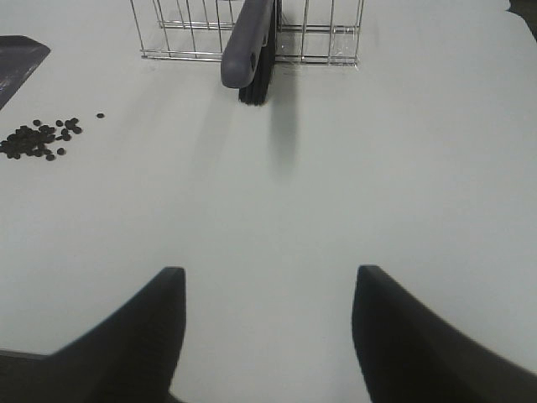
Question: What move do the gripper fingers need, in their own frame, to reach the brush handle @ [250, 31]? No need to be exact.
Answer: Left 1 centimetre; up 7 centimetres; forward 29 centimetres

